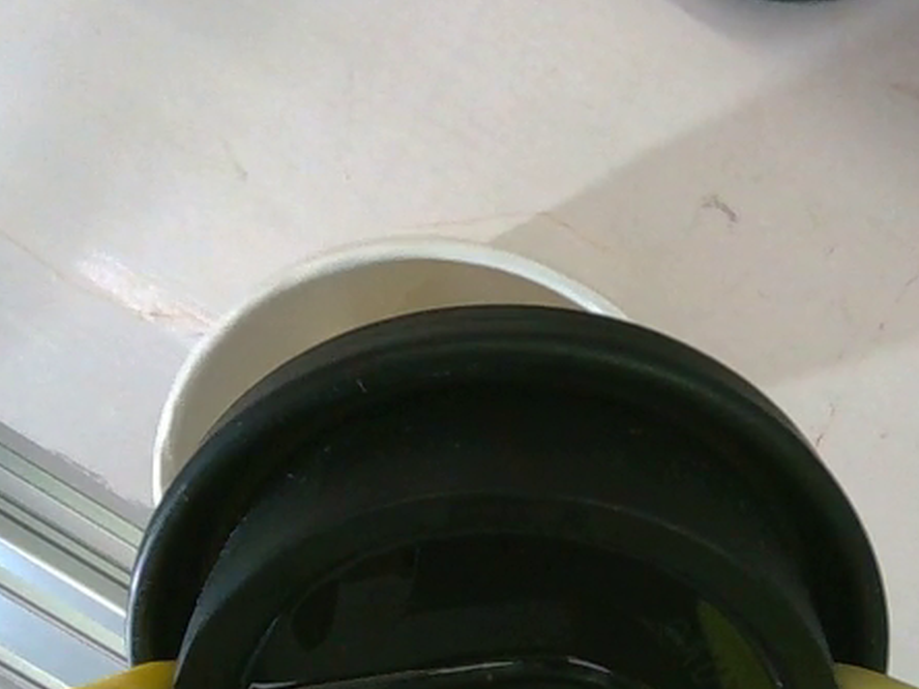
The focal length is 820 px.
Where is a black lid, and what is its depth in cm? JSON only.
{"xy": [506, 586], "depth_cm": 7.5}
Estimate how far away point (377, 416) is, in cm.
8.1
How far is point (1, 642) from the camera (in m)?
0.276
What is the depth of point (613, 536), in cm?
7.1
